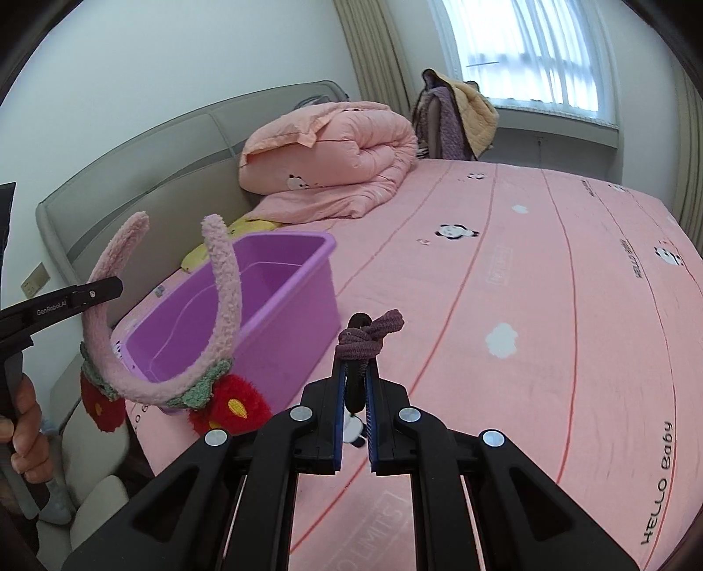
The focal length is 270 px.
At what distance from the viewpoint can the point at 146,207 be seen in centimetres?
79.2

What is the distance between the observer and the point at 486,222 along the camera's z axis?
28.38 inches

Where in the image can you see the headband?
[219,316]

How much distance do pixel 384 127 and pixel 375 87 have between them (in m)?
1.342

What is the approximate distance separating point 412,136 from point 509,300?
105.9 centimetres

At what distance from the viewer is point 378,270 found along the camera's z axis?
64.8 centimetres

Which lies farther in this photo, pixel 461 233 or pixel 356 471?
pixel 461 233

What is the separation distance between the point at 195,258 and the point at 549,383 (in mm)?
1125

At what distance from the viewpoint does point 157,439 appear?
0.374 metres

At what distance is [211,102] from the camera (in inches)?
40.65

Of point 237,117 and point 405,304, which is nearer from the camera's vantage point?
point 405,304

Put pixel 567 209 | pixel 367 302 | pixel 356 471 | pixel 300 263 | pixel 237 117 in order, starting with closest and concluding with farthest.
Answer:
pixel 356 471
pixel 300 263
pixel 367 302
pixel 567 209
pixel 237 117

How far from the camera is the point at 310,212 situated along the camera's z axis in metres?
0.979

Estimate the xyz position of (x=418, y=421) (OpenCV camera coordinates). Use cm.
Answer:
(1.9, 3.6, 7.3)

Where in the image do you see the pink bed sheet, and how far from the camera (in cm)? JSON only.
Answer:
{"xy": [527, 351], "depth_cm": 37.2}

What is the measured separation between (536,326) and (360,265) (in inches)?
17.30

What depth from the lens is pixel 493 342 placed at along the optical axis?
40.9 centimetres

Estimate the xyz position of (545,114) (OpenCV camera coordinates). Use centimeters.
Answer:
(155.6, -150.2, 137.4)

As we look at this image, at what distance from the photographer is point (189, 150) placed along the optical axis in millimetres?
892
